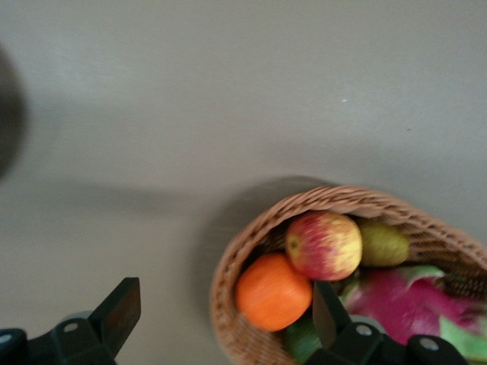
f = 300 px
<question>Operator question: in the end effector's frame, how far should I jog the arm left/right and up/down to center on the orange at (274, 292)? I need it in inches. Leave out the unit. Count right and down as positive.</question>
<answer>1.4, 1.9</answer>
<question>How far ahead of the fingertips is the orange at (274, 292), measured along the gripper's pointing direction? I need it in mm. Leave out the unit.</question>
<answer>109</answer>
